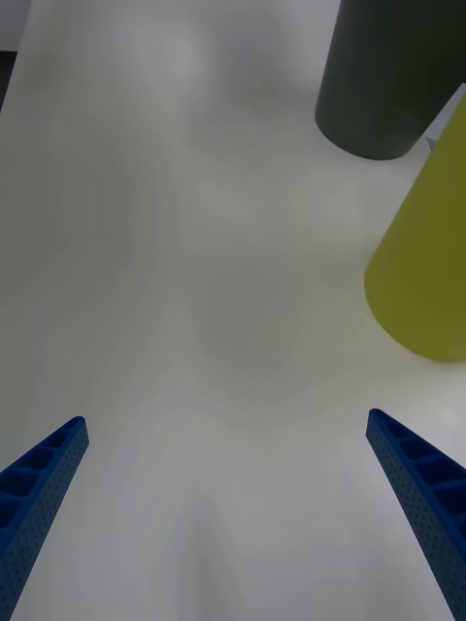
Question: What's the distance to pixel (105, 32) from the camera position? Round it.
Answer: approximately 23 inches

Question: Please tell me whether pixel (433, 374) or pixel (184, 542) is farther from the camera.
Answer: pixel (433, 374)

Question: Tell me how far into the scene pixel (148, 270) sits, measured from the camera. Round it.
Answer: approximately 16 inches

Question: Which would the camera see as farther away: pixel (269, 343) or pixel (132, 184)?
Answer: pixel (132, 184)

